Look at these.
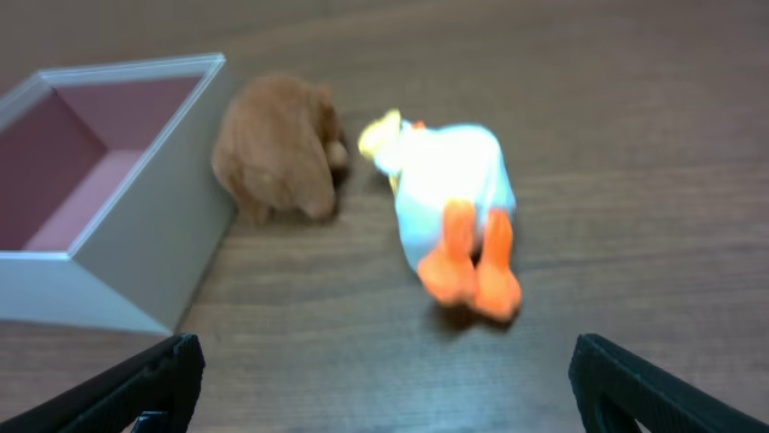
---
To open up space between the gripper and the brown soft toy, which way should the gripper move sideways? right
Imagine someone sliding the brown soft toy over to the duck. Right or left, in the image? right
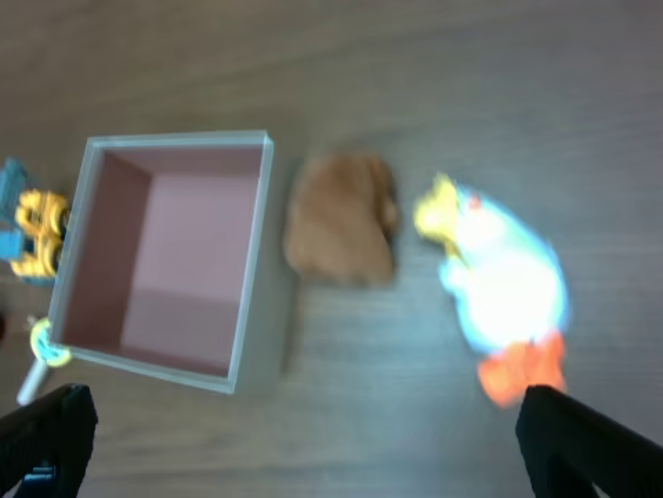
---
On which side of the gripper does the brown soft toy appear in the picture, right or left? right
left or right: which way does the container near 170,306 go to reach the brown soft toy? right
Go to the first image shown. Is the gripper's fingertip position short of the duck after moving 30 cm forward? no
